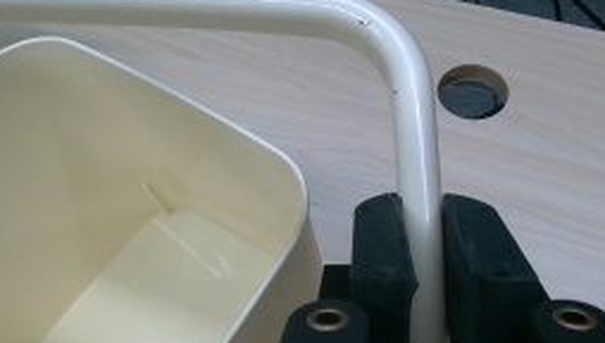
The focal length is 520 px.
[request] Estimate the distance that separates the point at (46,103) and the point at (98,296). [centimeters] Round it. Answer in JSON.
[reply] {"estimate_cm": 12}
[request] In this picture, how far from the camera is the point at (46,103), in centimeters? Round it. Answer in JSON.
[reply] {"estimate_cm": 25}
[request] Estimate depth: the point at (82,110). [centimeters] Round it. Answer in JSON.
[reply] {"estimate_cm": 26}
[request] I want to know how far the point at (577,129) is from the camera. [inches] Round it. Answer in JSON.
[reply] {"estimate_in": 13}
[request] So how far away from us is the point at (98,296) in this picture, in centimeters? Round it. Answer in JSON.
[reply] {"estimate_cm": 32}
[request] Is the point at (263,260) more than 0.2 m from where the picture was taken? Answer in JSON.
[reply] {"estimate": true}
